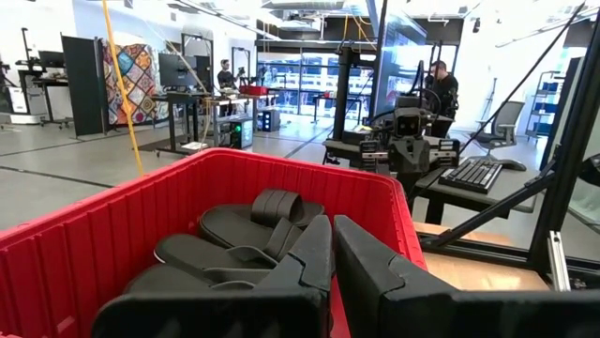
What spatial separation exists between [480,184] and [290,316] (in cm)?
115.2

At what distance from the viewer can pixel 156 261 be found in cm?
51.3

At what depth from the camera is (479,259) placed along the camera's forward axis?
0.731m

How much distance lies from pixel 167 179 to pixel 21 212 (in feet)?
9.960

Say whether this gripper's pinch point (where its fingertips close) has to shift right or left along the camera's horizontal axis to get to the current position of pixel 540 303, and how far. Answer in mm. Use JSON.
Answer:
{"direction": "right", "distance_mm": 18}

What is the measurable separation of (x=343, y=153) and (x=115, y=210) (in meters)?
0.961

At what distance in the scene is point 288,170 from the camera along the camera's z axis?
675mm

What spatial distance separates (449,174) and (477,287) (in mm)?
566

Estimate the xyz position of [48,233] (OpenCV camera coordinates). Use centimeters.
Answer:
(-28.7, 6.9, 33.9)

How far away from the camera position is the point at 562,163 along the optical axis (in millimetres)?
635

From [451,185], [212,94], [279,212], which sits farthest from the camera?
[212,94]

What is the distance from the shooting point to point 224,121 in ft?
16.572

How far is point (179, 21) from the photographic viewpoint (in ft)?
19.503

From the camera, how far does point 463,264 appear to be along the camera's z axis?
2.336ft

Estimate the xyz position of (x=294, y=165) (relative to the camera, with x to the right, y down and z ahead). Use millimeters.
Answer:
(-17, -14, 670)

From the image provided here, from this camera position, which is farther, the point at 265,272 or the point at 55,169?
the point at 55,169

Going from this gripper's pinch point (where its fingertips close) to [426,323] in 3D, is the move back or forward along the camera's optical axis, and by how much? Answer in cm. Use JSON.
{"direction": "back", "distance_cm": 6.7}

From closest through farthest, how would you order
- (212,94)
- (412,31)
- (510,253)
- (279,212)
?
(279,212), (510,253), (412,31), (212,94)

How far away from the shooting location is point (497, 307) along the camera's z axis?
0.035 meters

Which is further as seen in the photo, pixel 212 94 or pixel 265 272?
pixel 212 94

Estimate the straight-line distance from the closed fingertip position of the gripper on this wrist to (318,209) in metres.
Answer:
0.531

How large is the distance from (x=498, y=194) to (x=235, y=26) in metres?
6.275

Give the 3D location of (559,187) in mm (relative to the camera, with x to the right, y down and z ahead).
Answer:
(554, 32, 647)

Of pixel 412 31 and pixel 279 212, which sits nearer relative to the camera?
pixel 279 212

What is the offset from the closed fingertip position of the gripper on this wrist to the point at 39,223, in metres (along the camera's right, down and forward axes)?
(-0.303, 0.039, 0.225)

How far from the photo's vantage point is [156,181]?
505 mm

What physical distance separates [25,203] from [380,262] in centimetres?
374.7
